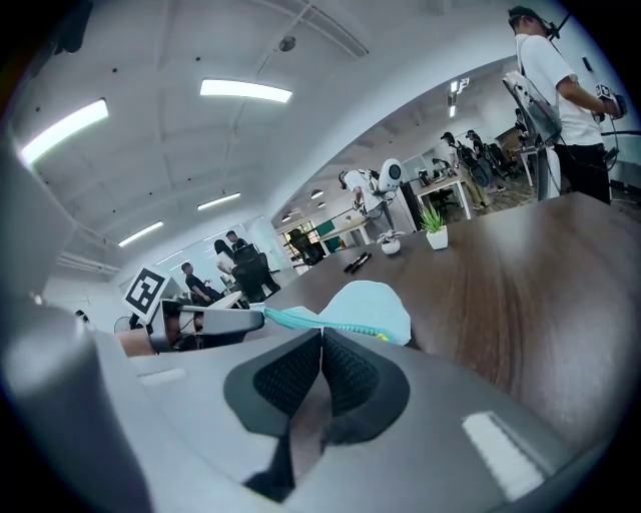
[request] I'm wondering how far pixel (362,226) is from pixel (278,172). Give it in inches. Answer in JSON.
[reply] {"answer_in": 121.2}
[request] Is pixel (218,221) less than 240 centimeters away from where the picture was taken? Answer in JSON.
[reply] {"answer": false}
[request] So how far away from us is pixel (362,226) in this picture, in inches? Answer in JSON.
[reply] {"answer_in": 79.5}
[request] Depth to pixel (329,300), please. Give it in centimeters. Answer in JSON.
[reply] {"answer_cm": 41.2}
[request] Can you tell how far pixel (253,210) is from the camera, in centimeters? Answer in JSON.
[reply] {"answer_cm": 475.4}
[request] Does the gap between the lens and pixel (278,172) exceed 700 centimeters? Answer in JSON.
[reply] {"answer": false}
